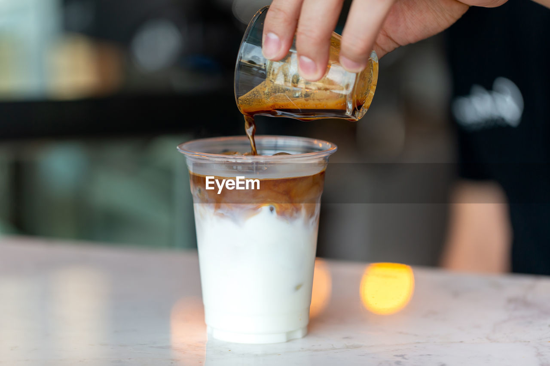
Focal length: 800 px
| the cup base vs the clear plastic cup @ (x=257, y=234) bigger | the clear plastic cup |
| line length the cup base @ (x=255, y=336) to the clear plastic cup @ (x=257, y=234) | 6.4 centimetres |
